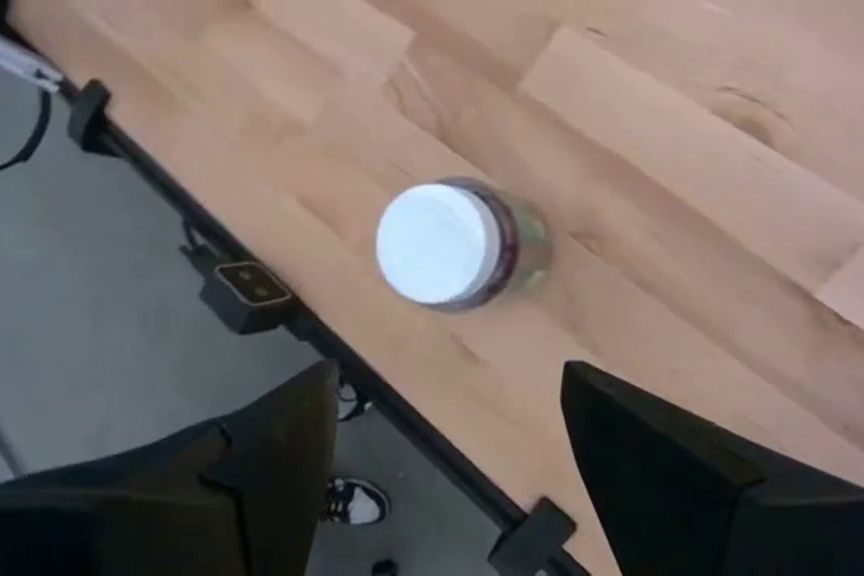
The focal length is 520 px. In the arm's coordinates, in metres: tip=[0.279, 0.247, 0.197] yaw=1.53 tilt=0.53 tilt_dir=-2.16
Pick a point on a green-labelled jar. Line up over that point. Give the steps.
Green-labelled jar: at (452, 245)
Where the gripper would land: (589, 295)
Offset right in the image ≈ -0.039 m
Offset up in the image ≈ 0.028 m
Image right, in the arm's axes = (cos(yaw), sin(yaw)) = (cos(1.53), sin(1.53)) = (0.041, 0.999)
Image up, in the arm's axes = (-sin(yaw), cos(yaw)) = (-0.999, 0.041)
Move = offset right · image right + offset up · image up = -0.039 · (0.041, 0.999) + 0.028 · (-0.999, 0.041) = (-0.030, -0.038) m
Target = tip + move = (0.279, 0.247) + (-0.030, -0.038) = (0.249, 0.209) m
Length of the move = √((-0.030)² + (-0.038)²) = 0.048 m
Already lined up (within 0.02 m)? 0.048 ≥ 0.02, so no
